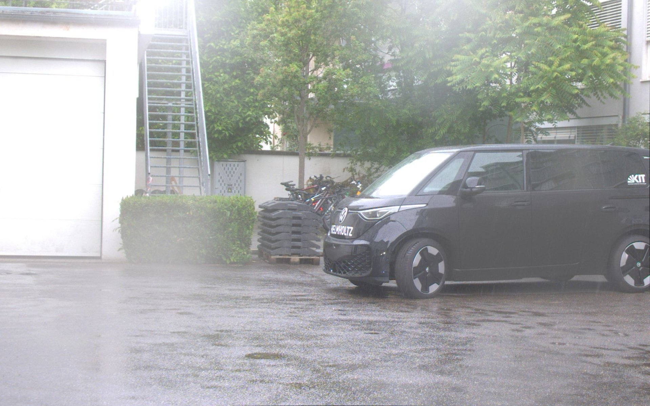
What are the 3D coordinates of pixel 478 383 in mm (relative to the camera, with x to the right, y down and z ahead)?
(1091, 1288, 8125)

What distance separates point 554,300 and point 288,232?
5509mm

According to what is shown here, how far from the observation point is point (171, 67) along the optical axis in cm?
3000

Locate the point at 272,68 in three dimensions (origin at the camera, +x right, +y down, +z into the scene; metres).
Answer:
(-1.14, -2.90, 25.91)

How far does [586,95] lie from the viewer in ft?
95.3

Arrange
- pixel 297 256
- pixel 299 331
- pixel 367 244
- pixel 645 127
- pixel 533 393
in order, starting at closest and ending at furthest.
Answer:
pixel 533 393
pixel 299 331
pixel 367 244
pixel 297 256
pixel 645 127

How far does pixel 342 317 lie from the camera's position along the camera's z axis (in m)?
11.3

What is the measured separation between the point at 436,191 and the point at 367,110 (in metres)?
13.6

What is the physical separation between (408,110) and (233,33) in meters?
5.92

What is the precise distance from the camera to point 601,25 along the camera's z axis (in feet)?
82.8

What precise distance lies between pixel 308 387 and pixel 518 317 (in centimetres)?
474

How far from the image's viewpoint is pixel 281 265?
17.9 metres

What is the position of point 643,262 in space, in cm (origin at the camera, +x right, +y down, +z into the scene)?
(403, 79, 1456)

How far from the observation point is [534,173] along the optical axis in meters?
14.4

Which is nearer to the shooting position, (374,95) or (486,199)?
(486,199)

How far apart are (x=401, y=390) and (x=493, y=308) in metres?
4.96

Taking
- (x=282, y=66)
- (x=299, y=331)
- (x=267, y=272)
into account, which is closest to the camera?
(x=299, y=331)

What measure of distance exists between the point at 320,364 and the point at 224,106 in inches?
847

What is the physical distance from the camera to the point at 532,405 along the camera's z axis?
24.7 feet

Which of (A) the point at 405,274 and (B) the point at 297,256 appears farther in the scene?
(B) the point at 297,256

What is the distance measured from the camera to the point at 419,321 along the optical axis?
11.3m

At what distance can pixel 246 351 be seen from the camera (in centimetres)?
918

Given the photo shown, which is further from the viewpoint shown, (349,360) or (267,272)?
(267,272)
